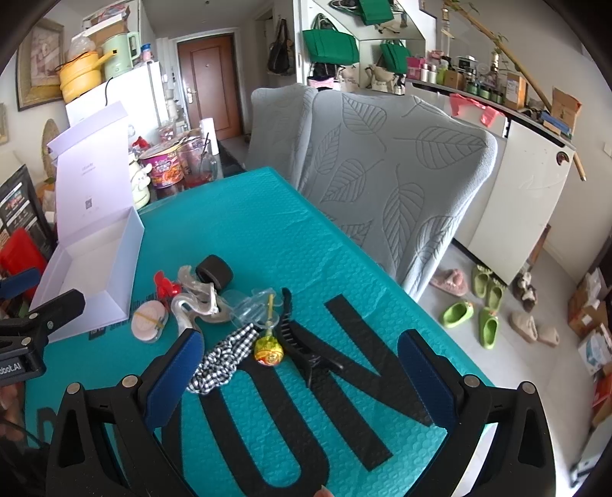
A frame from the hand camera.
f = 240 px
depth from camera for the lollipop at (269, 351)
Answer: 19.8 centimeters.
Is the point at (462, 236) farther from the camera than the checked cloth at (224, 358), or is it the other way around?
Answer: The point at (462, 236).
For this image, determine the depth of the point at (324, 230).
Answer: 33.5 centimeters.
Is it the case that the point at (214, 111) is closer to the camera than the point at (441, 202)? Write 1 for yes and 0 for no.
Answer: 0
